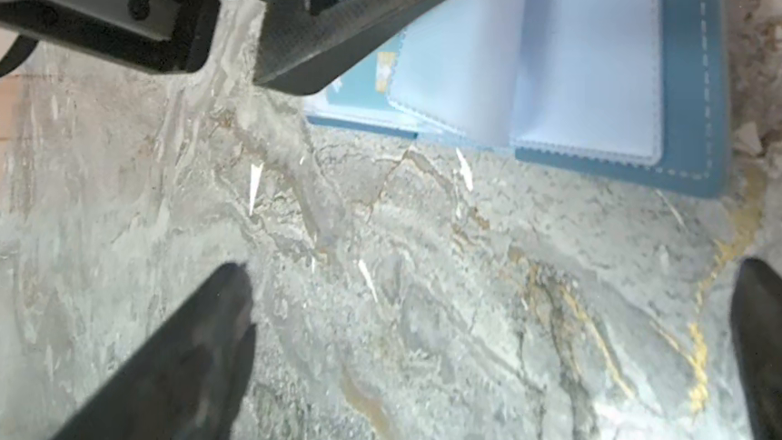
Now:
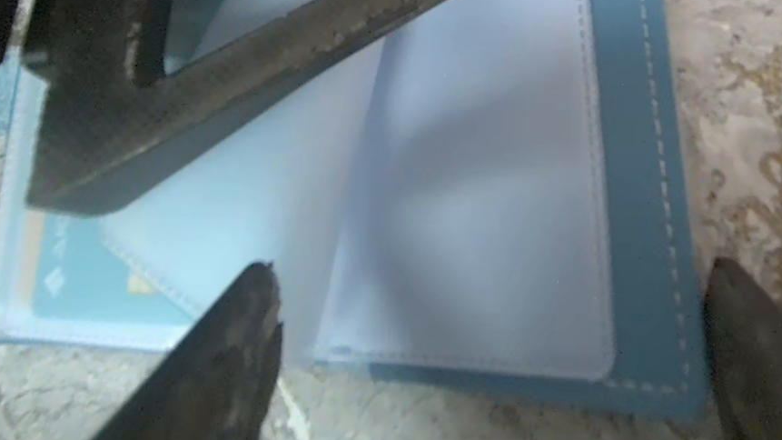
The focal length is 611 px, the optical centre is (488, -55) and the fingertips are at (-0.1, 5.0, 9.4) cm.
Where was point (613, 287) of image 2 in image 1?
[662, 107]
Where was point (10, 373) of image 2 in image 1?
[317, 135]
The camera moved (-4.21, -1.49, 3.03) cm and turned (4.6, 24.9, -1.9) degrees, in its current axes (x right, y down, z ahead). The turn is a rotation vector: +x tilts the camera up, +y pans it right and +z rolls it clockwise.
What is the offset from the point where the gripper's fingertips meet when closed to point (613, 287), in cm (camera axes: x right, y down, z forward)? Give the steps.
Same point in image 1: (662, 107)
Lens distortion: small
Corrected for the turn = (662, 107) rotated by (-4.6, -24.9, 1.9) degrees = (386, 158)
Shift in x = 386 − 613 = -227 px
Pixels from centre = 386 − 488 = -102 px
Depth = (focal length × move right − pixels from centre × move ahead) / shift = (611 × (-4.21) − (-102) × 3.03) / (-227) = (-2572.31 − (-309.06)) / (-227) = -2263.25 / (-227) = 10.0 cm
Right of the camera ≈ 2.1 cm
Down from the camera ≈ 5.2 cm
Offset = (right, down, depth) − fingertips = (2.1, 5.2, 10.0) − (-0.1, 5.0, 9.4) = (2.2, 0.2, 0.6) cm
Would the fingertips close on that exact spot? maybe
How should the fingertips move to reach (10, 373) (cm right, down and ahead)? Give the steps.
Same point in image 1: (317, 135)
Lens distortion: small
Corrected for the turn = (317, 135) rotated by (-4.6, -24.9, 1.9) degrees = (-59, 240)
Shift in y = 240 − 373 = -133 px
Pixels from centre = 240 − (-55) = 295 px
Depth = (focal length × move down − pixels from centre × move ahead) / shift = (611 × (-1.49) − 295 × 3.03) / (-133) = (-910.39 − 893.85) / (-133) = -1804.24 / (-133) = 13.6 cm
Right of the camera ≈ -10.6 cm
Down from the camera ≈ 9.0 cm
Offset = (right, down, depth) − fingertips = (-10.6, 9.0, 13.6) − (-0.1, 5.0, 9.4) = (-10.5, 4.0, 4.2) cm
Would the fingertips close on that exact spot? no
